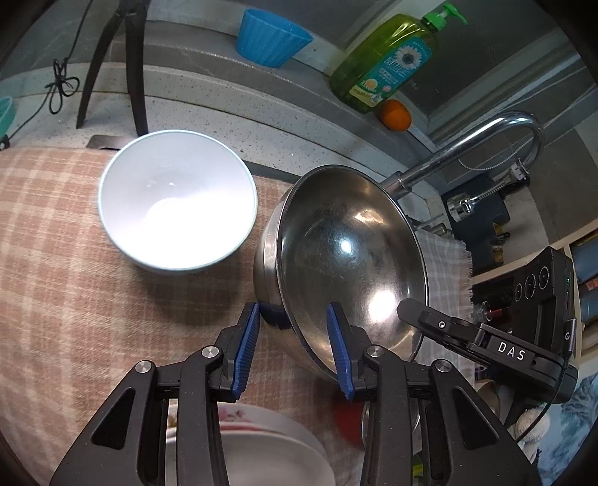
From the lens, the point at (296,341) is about 10.0 cm away.
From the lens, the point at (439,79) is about 37.5 cm away.
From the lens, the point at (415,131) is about 48.7 cm away.
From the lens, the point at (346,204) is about 17.9 cm away.
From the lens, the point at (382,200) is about 17.9 cm away.
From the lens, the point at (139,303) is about 14.0 cm away.
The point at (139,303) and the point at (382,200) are 20.9 cm apart.
